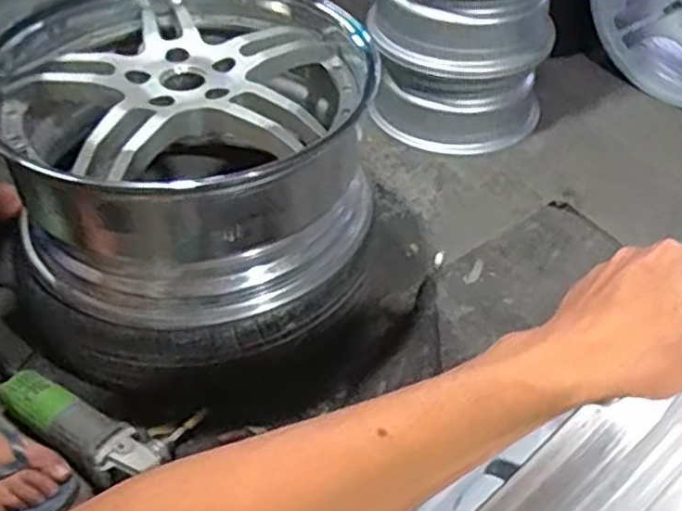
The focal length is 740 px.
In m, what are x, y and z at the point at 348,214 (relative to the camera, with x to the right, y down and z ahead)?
(0.012, -0.057, 1.016)

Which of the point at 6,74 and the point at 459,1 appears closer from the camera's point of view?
the point at 6,74

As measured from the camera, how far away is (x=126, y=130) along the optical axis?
874mm

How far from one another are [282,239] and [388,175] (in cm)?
52.1

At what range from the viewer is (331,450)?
0.311 metres

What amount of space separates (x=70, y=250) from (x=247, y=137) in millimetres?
267

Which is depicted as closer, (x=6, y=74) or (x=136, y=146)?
(x=136, y=146)

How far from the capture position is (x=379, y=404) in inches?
12.74

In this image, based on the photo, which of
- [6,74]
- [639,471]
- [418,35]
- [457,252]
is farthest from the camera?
[418,35]

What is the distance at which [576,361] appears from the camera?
314mm

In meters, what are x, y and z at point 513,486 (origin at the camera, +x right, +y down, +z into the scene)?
(0.082, 0.109, 0.347)

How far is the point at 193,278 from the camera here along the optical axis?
3.004 ft

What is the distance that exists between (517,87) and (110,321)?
0.877 meters

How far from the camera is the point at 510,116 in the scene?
1.429m

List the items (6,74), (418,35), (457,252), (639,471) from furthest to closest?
(418,35) > (457,252) > (6,74) > (639,471)

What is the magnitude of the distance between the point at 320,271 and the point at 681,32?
3.289 feet

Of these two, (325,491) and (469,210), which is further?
(469,210)

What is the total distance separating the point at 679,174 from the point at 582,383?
1.240 m

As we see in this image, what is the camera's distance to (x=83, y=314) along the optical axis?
977 mm

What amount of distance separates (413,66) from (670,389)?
1.110 meters

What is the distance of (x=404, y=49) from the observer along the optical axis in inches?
54.93

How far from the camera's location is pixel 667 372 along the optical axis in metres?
0.326

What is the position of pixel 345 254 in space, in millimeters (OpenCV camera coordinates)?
(8, -2, 1009)
